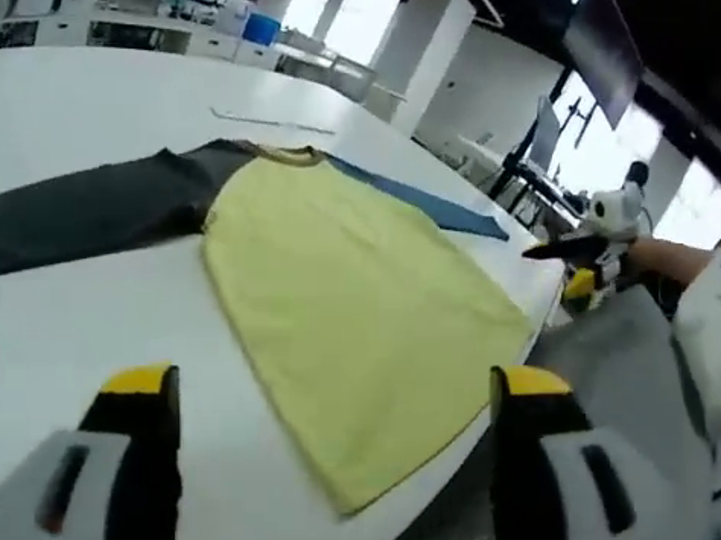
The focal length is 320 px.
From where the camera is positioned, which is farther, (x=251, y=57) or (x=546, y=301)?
(x=251, y=57)

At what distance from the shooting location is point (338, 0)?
4.830 m

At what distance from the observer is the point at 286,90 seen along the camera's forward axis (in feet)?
2.801

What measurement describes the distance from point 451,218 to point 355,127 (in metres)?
0.429

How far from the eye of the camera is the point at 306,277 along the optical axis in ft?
0.906

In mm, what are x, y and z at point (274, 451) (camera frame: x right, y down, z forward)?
(-45, 104, 156)

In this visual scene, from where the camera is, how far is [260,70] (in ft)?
3.183

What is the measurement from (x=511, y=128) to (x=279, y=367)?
5224mm

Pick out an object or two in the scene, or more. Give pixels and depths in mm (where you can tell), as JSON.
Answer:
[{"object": "white table", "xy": [14, 350]}, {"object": "thin strip", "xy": [274, 123], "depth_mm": 556}]

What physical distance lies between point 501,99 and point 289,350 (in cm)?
535.1

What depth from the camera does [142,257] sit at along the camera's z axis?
0.201 metres

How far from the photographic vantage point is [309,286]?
0.269 m

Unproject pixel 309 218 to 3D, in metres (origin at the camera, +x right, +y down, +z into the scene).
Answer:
(-0.056, -0.057, 0.349)

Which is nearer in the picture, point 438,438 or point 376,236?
point 438,438

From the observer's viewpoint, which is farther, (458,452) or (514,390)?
(458,452)

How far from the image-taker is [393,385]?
23.2cm

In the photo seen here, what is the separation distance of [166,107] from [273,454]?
52.6cm

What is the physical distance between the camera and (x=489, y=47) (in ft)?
13.308
